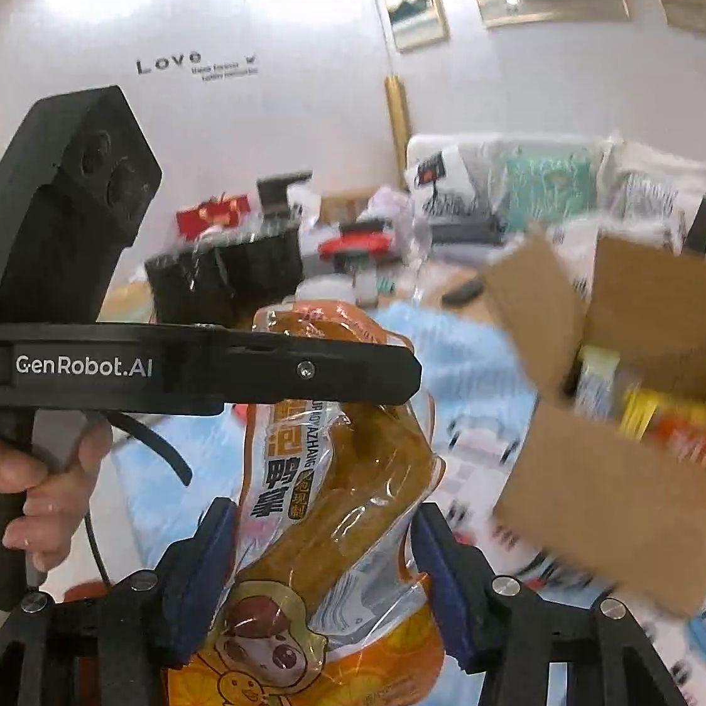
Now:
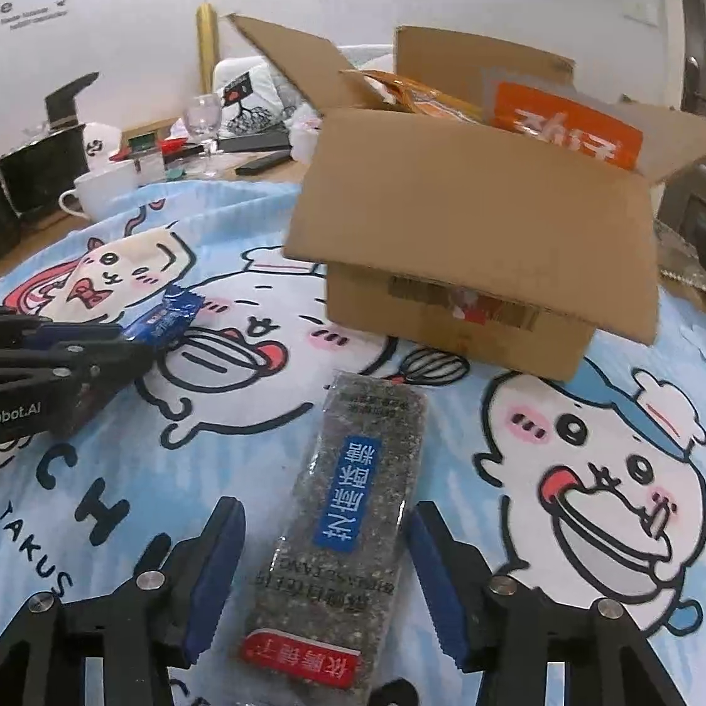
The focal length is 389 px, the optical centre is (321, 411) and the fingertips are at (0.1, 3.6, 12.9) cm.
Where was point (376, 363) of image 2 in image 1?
[528, 568]
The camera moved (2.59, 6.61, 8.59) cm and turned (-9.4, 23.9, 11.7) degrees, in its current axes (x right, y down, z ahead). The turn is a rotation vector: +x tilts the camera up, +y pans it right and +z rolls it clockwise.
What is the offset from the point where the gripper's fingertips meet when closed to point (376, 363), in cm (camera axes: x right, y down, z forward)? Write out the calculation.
Match in image 1: (528, 568)
Lens distortion: too large to triangulate
Depth by eye ≈ 18.7 cm
Right of the camera = (x - centre x) · depth / focal length = (376 - 321) · 18.7 / 389 = 2.6 cm
Down from the camera = (y - centre y) · depth / focal length = (363 - 411) · 18.7 / 389 = -2.3 cm
Offset = (right, down, depth) - fingertips = (2.6, -2.3, 18.7) - (0.1, 3.6, 12.9) = (2.5, -5.9, 5.8) cm
Would closing now pinch that exact spot? no
